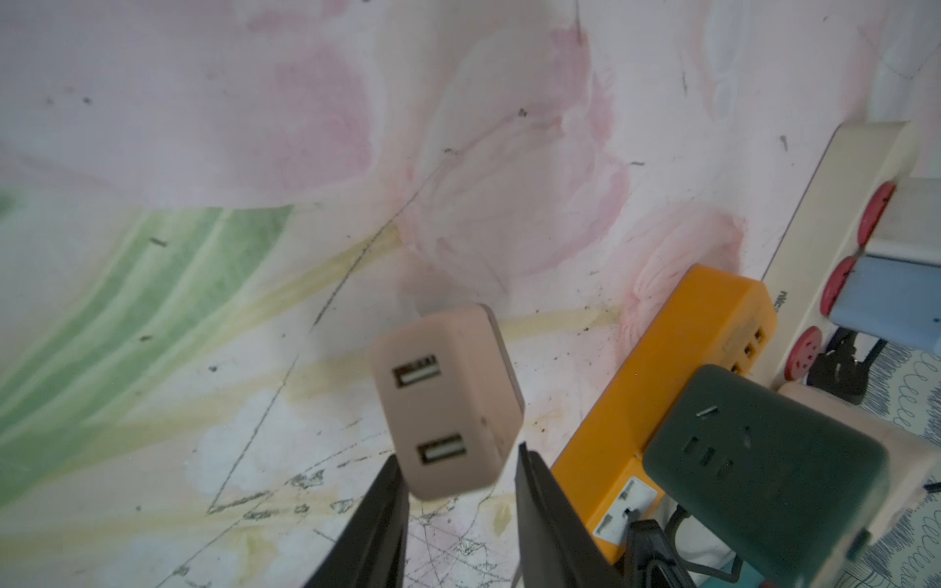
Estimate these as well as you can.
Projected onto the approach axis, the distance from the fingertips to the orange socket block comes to 8 centimeters.
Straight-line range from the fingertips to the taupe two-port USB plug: 4 centimeters.
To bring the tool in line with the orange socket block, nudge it right.
